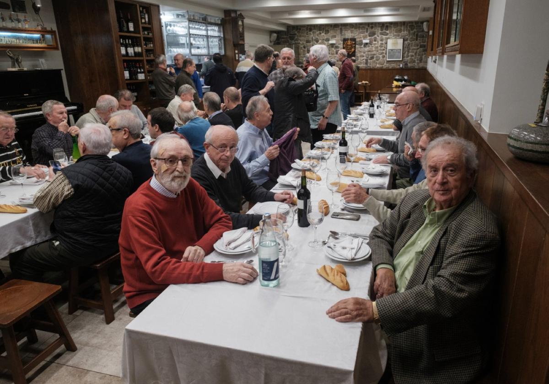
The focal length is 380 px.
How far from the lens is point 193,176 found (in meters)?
2.32

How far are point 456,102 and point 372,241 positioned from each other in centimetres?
255

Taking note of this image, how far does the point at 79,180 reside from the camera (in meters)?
2.35

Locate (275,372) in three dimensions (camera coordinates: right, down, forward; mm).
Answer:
(2, 556, 1174)

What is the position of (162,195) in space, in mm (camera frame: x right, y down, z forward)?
(-533, 16, 1821)

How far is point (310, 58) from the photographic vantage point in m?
5.05

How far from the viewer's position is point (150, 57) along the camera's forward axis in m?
7.70

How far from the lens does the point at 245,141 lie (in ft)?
11.1

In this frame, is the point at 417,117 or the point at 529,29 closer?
the point at 529,29

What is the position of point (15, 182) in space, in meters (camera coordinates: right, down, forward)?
(-2.11, -0.08, 3.12)

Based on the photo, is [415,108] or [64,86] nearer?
[415,108]

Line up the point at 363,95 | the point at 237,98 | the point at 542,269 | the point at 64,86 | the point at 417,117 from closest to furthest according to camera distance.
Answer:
the point at 542,269 < the point at 417,117 < the point at 237,98 < the point at 64,86 < the point at 363,95

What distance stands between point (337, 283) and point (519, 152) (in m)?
0.90

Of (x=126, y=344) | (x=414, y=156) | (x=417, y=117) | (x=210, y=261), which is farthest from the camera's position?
(x=417, y=117)

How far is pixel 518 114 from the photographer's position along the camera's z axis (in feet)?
6.85

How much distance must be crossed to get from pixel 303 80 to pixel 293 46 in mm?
13459

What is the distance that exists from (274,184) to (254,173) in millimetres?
249

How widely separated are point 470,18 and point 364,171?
1.25 meters

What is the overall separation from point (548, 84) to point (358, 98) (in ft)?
42.2

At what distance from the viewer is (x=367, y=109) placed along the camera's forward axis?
6992 mm

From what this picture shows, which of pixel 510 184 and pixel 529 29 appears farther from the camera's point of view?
pixel 529 29

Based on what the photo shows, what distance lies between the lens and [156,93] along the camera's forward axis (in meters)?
7.71

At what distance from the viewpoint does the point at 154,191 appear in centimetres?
181
